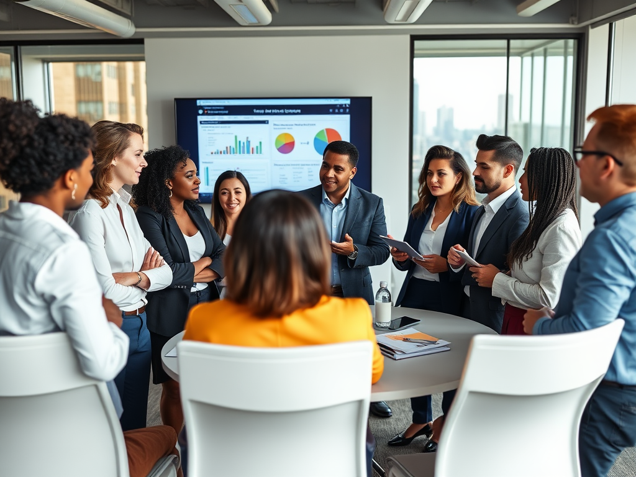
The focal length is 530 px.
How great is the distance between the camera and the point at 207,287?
9.78 ft

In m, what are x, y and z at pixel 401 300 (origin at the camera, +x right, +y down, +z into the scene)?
(0.50, 0.38, 3.17)

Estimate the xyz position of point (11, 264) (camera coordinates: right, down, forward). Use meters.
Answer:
(-0.77, 0.07, 1.33)

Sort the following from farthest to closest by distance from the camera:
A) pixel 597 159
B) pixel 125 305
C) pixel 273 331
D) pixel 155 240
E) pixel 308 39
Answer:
pixel 308 39
pixel 155 240
pixel 125 305
pixel 597 159
pixel 273 331

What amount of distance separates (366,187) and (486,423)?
4.13m

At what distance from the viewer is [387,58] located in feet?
17.6

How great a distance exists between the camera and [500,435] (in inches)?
56.7

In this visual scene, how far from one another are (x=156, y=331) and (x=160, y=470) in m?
1.02

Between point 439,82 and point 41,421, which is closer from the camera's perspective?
point 41,421

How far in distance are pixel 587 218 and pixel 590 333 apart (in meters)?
4.59

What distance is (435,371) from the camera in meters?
1.74

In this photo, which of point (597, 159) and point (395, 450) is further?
point (395, 450)

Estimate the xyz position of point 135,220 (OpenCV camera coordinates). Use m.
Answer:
(-0.87, -0.08, 2.51)

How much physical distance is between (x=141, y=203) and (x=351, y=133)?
293 cm

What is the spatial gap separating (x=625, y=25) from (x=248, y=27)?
366cm

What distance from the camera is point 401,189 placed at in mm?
5504

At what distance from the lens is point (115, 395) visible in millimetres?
1581

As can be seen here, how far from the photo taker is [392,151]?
18.0 feet

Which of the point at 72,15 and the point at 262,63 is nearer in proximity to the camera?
the point at 72,15

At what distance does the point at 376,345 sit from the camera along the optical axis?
1.56m

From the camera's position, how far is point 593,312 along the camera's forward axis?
4.78 feet

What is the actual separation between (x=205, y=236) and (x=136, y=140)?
70 centimetres

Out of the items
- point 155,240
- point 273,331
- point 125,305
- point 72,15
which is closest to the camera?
point 273,331
